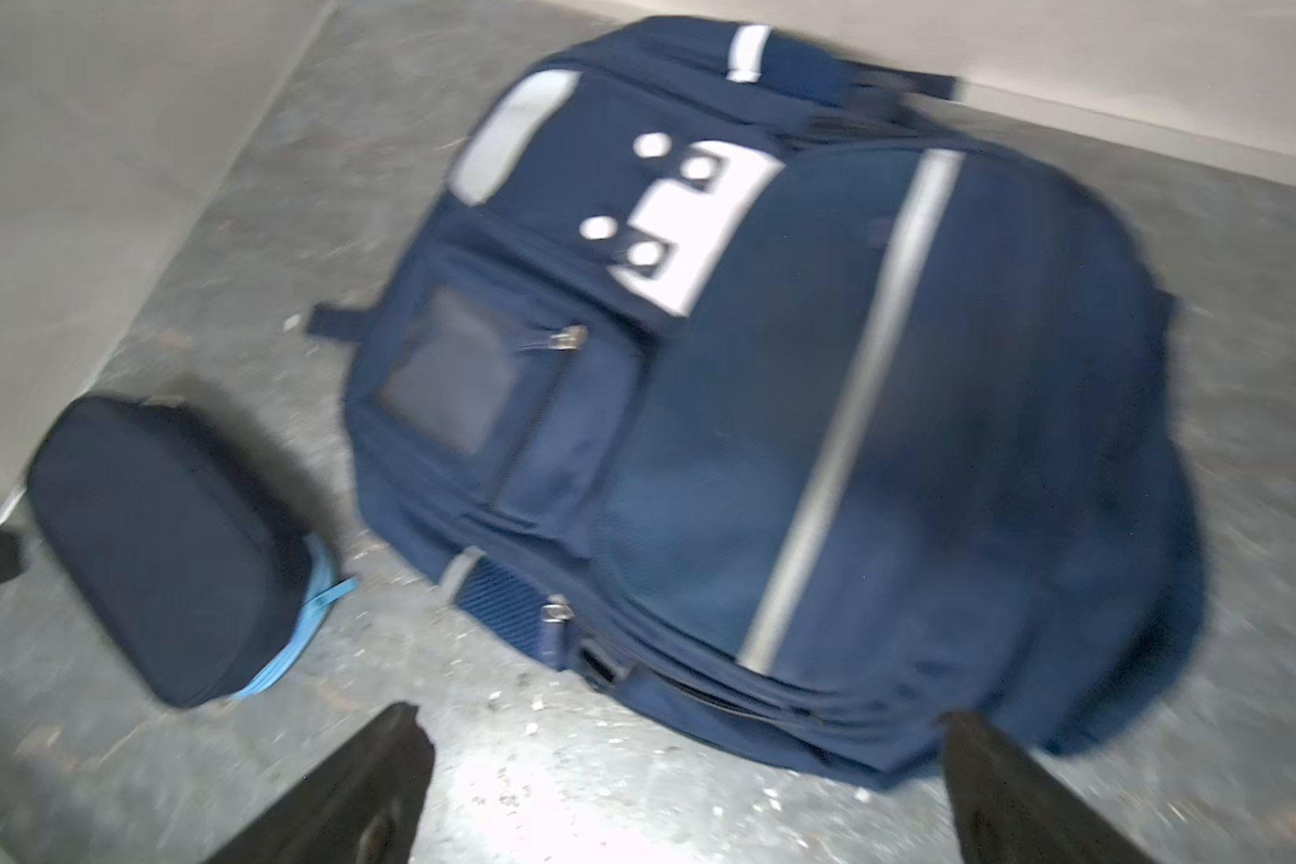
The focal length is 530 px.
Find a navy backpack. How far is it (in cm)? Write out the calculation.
Position in the image: (779, 407)
Opposite edges: (607, 692), (992, 143)
Size in the image = sqrt((992 - 607)^2 + (692 - 143)^2) = 671 px
True size ≈ 31.2 cm
Distance from the camera = focal length * true size / size in the image = 530 * 31.2 / 671 = 24.6 cm
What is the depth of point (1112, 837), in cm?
6.5
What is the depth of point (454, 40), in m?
0.454
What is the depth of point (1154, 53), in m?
0.330
